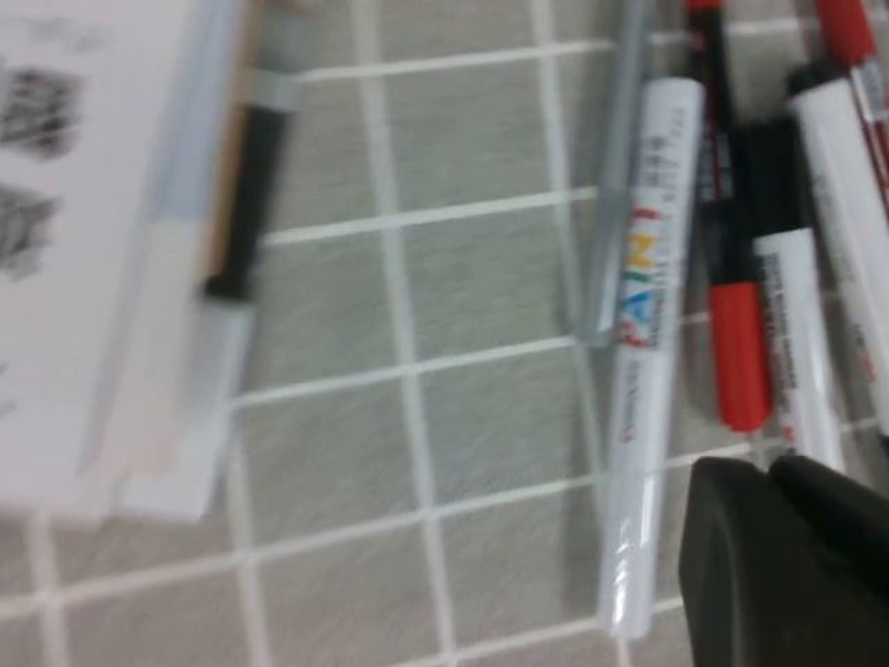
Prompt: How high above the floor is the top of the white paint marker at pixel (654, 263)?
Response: 1.5 cm

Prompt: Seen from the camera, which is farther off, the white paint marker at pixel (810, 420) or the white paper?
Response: the white paint marker

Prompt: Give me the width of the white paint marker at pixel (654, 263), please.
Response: 1.5 cm

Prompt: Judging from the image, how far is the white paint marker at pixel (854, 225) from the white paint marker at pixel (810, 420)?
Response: 5.4 cm

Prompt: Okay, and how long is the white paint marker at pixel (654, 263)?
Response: 14.6 cm

